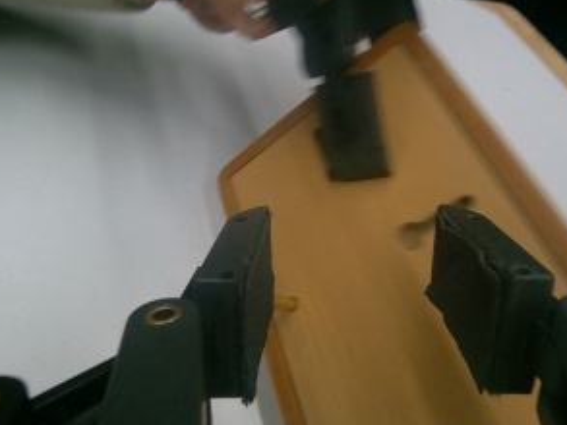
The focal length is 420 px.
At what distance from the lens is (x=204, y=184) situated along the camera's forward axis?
0.238m

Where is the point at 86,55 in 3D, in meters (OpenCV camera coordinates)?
(-0.124, -0.100, 0.275)

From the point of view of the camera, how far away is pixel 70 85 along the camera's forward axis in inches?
10.11

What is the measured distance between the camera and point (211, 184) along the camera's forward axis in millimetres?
239

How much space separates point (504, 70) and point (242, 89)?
0.943ft

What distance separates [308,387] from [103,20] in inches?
10.89

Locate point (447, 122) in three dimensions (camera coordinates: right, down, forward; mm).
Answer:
(65, -35, 161)

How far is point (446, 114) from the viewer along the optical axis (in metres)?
0.162

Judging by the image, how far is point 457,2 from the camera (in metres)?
0.483

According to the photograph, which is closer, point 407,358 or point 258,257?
point 258,257

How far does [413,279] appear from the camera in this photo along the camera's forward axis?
6.04 inches

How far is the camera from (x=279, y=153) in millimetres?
209

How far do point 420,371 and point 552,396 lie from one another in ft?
0.277

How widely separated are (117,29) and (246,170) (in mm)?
161

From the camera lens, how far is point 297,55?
33.2cm

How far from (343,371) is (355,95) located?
0.110 metres

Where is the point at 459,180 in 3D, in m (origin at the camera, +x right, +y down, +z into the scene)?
(0.066, -0.012, 0.153)

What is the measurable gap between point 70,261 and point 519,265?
186mm

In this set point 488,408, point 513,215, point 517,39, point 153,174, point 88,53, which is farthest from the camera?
point 517,39

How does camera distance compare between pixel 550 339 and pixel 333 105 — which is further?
pixel 333 105

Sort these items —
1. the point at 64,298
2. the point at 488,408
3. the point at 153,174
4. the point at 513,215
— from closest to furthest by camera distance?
the point at 488,408
the point at 513,215
the point at 64,298
the point at 153,174

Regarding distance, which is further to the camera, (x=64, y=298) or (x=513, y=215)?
(x=64, y=298)

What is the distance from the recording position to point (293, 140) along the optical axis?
20.6 centimetres
